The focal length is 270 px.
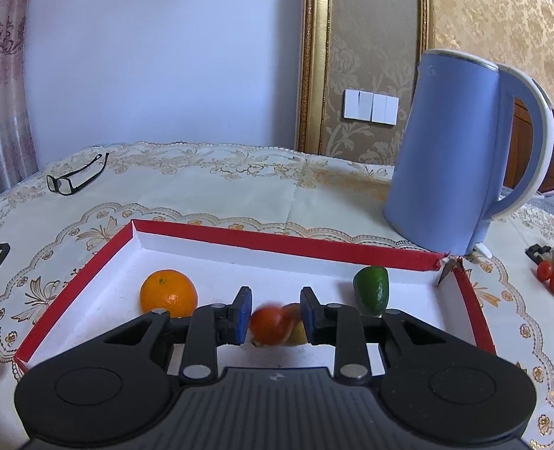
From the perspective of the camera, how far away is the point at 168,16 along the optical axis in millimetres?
648

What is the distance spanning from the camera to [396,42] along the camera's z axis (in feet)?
2.000

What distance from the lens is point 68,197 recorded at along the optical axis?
0.368 m

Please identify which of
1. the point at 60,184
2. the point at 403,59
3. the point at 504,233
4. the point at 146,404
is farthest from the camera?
the point at 403,59

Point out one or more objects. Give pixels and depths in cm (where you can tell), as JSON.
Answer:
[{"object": "blue kettle", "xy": [453, 152], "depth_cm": 22.9}, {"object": "yellowish fruit", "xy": [297, 332]}, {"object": "red-rimmed white tray", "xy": [279, 241], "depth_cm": 23.4}, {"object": "red tomato", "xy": [268, 325], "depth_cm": 13.3}]

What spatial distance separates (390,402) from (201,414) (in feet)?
0.130

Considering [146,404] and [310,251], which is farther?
[310,251]

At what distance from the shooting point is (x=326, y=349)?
17.4 cm

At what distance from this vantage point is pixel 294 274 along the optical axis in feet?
0.781

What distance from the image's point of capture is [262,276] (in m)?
0.234

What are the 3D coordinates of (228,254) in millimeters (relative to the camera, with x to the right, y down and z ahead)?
(-46, 27, 245)

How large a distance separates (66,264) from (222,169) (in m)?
0.304

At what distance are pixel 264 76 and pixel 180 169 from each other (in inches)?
20.03

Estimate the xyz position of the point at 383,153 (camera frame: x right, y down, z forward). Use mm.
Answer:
(346, -232, 797)

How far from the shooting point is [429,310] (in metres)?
0.198

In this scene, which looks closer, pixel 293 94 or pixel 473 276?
pixel 473 276

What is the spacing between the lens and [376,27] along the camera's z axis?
0.592 m

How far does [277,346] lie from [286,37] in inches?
33.83
